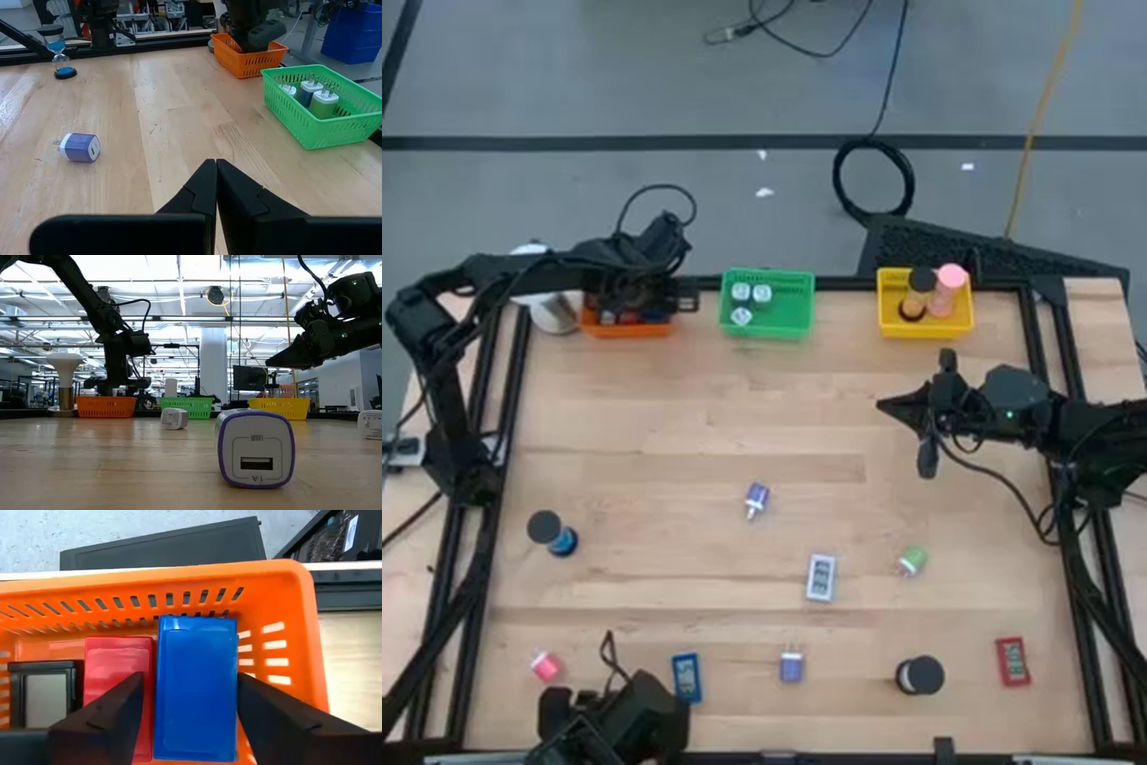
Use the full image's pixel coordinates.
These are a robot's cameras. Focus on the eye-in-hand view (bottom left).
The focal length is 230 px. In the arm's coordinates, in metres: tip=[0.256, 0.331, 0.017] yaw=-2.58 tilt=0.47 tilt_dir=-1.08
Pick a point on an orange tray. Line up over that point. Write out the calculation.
Orange tray: pixel (151, 577)
Going straight down, the gripper lands at: (188, 679)
Error right in the picture ≈ -0.016 m
Error up in the picture ≈ 0.036 m
Picture right, in the arm's axes = (cos(yaw), sin(yaw)) = (cos(-2.58), sin(-2.58)) = (-0.846, -0.533)
Picture up, in the arm's axes = (-sin(yaw), cos(yaw)) = (0.533, -0.846)
Move = error right · picture right + error up · picture up = -0.016 · (-0.846, -0.533) + 0.036 · (0.533, -0.846) = (0.033, -0.022) m
New position = tip + move = (0.256, 0.331) + (0.033, -0.022) = (0.289, 0.309) m
Distance to move = √(0.033² + (-0.022)²) = 0.040 m
Already lined up (within 0.02 m)? 0.040 ≥ 0.02, so no
